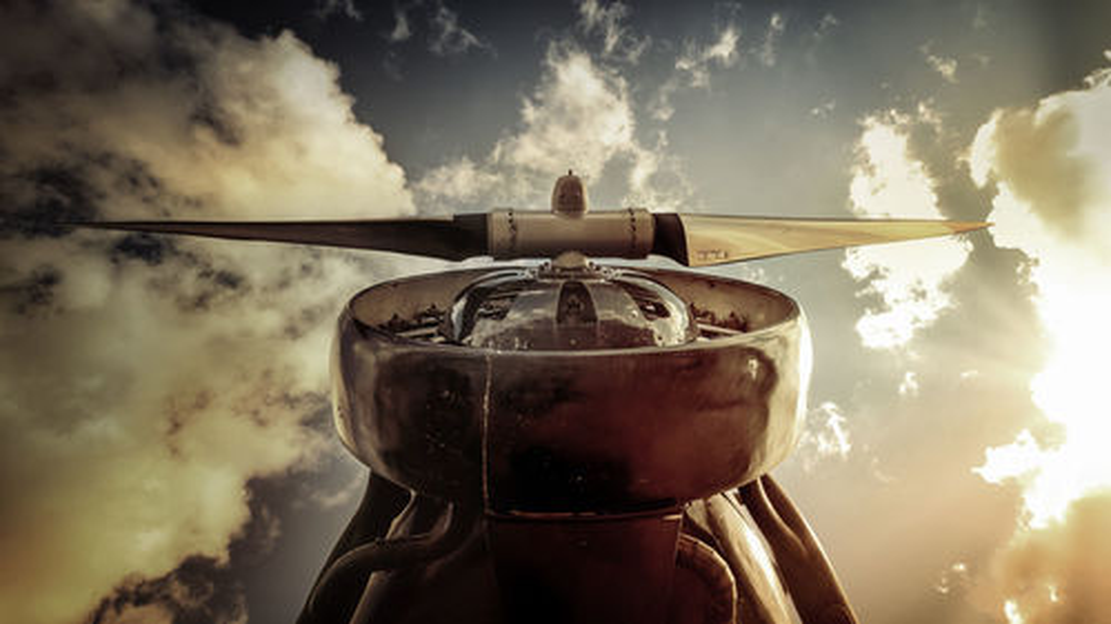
<question>Of the propeller blade @ <338, 232> and pixel <565, 496>, which sits deeper in the scene?</question>
<answer>The propeller blade @ <338, 232></answer>
<question>Let me know the depth of the dome-shaped metal cap.</question>
<answer>1637 mm</answer>
<question>How far does the camera sit from the propeller?</question>
<answer>1637 mm</answer>
<question>what depth is pixel <518, 374> at</question>
<answer>1141 mm</answer>
<question>Could you estimate how far pixel <623, 471> is from the camera?</question>
<answer>1148 mm</answer>
<question>Estimate how far from the lens pixel <667, 376> is.</question>
<answer>1143 mm</answer>
<question>Measure the straight-line distance from the propeller @ <563, 236> to the dome-shaped metal cap @ <569, 312>.</question>
<answer>189 mm</answer>
